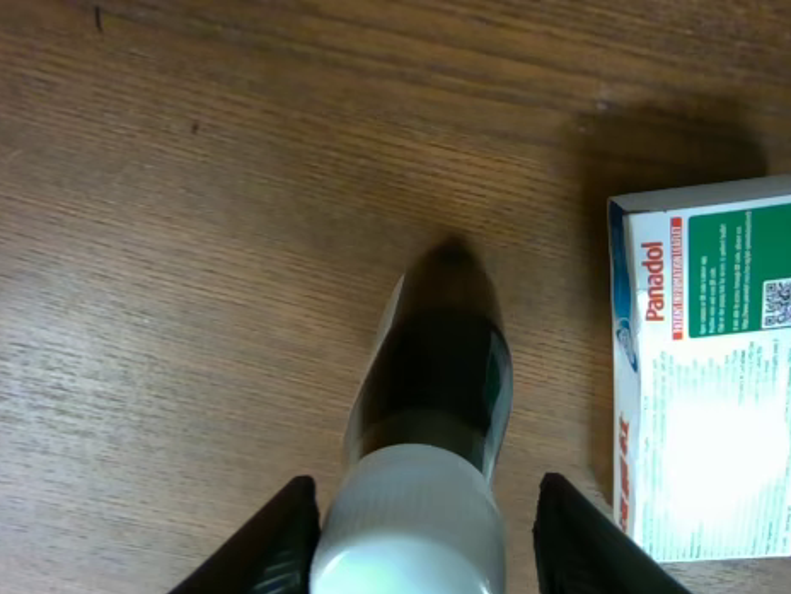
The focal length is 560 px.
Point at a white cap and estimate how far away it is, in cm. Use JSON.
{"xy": [409, 547], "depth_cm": 7.6}
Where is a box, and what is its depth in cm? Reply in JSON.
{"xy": [716, 246], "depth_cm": 14.3}
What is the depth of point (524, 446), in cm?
20.0
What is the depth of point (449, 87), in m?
0.160
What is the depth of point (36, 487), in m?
0.216
